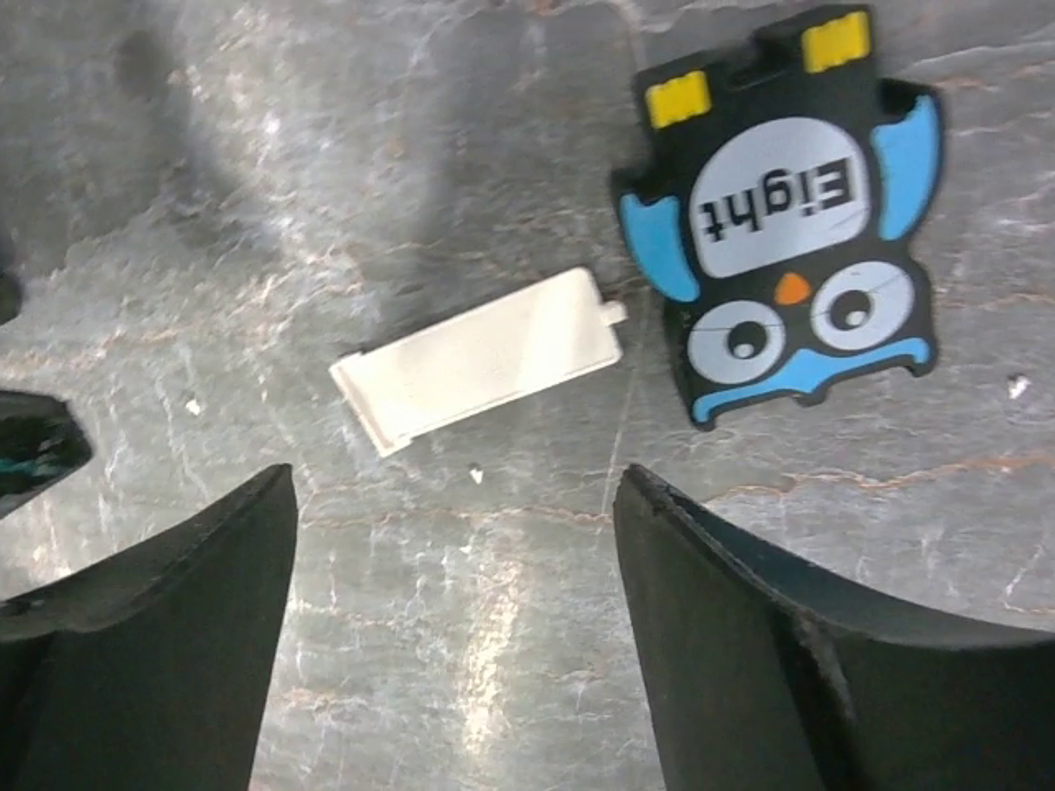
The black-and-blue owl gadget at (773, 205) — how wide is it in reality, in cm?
About 5.3 cm

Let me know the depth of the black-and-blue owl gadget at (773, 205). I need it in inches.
About 4.9 in

